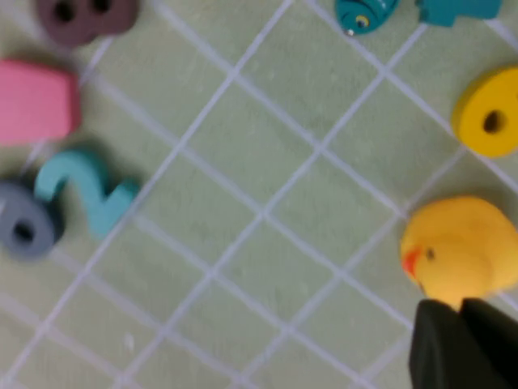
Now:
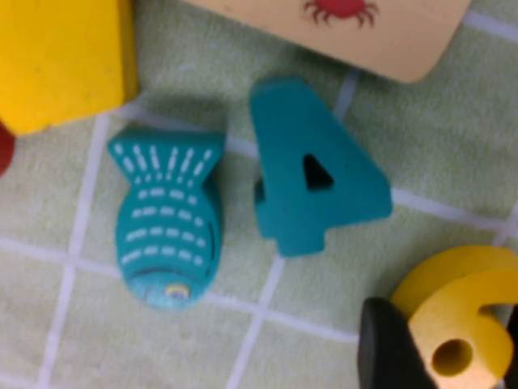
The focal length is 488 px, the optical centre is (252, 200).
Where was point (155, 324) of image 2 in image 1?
[299, 75]
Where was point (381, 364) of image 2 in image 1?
on the gripper
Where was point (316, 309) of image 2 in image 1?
[403, 101]
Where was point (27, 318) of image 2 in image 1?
[221, 37]
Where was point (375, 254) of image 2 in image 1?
[456, 74]
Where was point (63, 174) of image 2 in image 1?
out of view
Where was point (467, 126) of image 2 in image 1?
out of view
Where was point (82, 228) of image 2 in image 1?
out of view
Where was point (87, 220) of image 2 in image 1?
out of view
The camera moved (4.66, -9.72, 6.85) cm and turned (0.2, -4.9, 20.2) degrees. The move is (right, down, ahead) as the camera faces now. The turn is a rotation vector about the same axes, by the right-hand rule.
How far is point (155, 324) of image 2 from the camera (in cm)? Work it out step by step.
Same point in image 1: (299, 75)
Lens distortion: small
Corrected for the turn = (299, 75) rotated by (-0.2, 4.9, -20.2) degrees = (294, 60)
Parallax in y = 60 - 324 = -264 px
Pixels from centre = 60 - 200 = -140 px
Depth = (focal length · move down - pixels from centre · move ahead) / parallax = (488 · (-9.72) - (-140) · 6.85) / (-264) = (-4743.36 - (-959)) / (-264) = -3784.36 / (-264) = 14.3 cm
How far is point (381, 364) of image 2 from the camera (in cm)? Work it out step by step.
Same point in image 1: it moves with the camera, so can't triangulate
Depth by eye ≈ 8.3 cm
